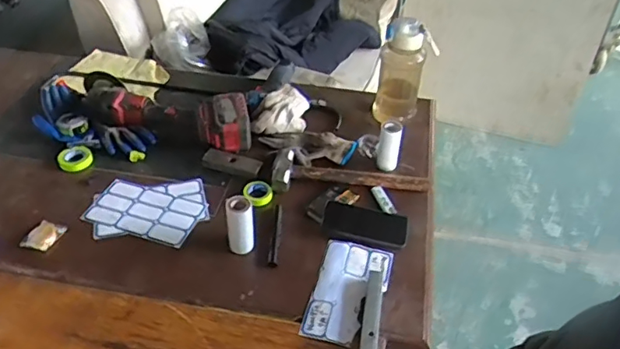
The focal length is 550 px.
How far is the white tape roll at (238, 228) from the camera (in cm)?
95.5
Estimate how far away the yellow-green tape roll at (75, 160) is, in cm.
111.9
